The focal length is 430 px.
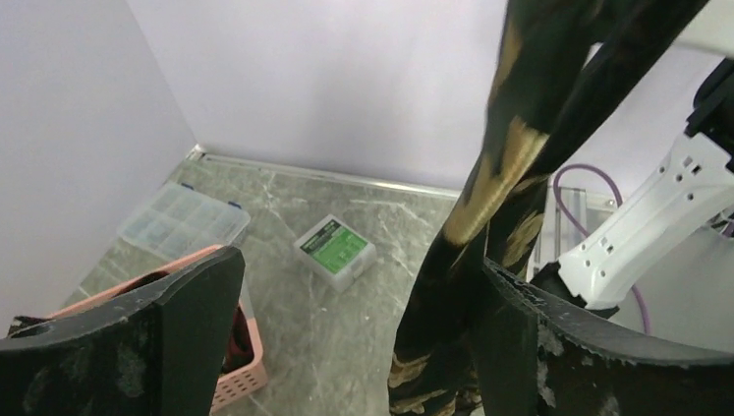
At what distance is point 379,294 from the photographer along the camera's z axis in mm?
650

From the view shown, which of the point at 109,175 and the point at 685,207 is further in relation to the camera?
the point at 109,175

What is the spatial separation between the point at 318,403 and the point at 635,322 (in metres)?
0.446

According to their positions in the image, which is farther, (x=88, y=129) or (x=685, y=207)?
(x=88, y=129)

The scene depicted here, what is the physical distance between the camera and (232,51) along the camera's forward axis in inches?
28.78

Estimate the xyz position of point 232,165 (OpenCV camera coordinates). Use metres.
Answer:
(-0.280, -0.088, 0.879)

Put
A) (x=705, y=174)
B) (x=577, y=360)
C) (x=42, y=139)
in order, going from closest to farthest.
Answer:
(x=577, y=360) < (x=705, y=174) < (x=42, y=139)

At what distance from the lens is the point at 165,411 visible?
9.1cm

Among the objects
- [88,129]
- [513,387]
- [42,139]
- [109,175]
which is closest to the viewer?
[513,387]

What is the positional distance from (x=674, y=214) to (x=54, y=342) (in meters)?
0.442

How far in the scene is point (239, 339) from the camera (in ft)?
1.795

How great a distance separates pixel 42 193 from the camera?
2.077 feet

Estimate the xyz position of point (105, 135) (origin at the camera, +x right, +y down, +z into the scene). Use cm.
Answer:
(-45.0, -12.5, 72.1)

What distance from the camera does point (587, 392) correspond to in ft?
0.200

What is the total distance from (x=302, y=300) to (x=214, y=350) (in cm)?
54.8

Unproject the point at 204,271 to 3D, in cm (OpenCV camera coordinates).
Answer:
(-4.3, 1.7, 11.3)

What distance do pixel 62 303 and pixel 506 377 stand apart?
31.79 inches

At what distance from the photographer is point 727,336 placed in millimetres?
562

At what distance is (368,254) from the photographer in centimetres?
66.0

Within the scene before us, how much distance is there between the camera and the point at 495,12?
1.838ft

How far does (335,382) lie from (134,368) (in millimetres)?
531

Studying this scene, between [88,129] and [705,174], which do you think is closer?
[705,174]

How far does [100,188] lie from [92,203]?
1.11 inches
